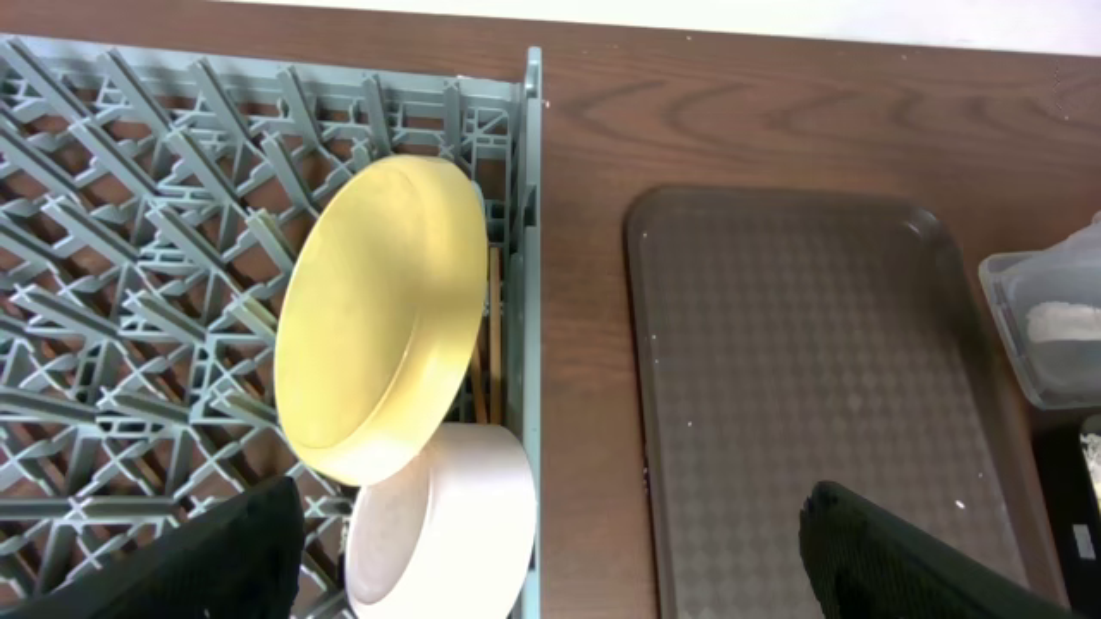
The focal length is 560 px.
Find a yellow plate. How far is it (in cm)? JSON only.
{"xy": [381, 317], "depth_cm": 26.7}
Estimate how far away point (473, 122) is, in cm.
44.7
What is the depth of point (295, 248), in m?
0.401
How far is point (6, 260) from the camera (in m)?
0.367
